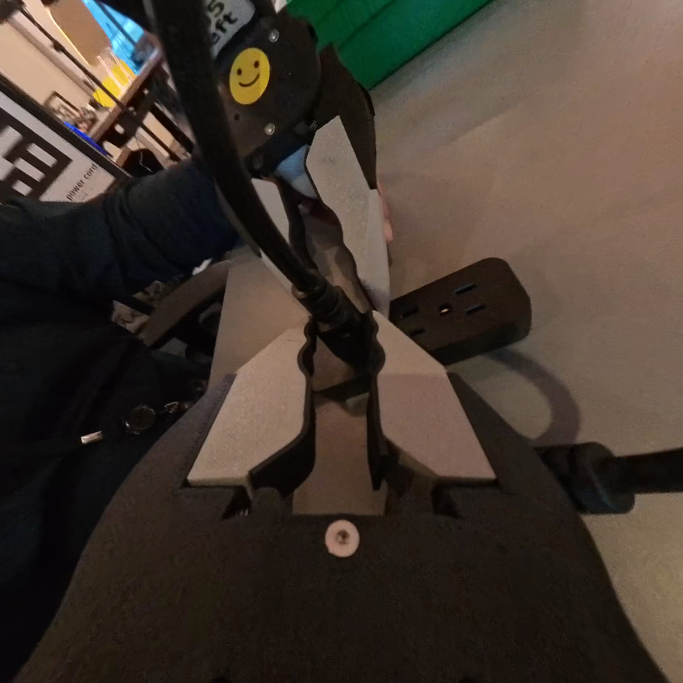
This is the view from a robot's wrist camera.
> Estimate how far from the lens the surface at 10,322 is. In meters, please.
I'd estimate 0.264 meters.
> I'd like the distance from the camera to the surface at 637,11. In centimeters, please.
Approximately 18.6 centimeters.
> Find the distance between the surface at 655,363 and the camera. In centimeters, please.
Its depth is about 11.2 centimeters.
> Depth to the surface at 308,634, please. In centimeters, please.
4.0 centimeters.
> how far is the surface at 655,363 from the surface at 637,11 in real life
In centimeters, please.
The distance is about 24.6 centimeters.
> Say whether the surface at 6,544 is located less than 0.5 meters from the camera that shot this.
yes
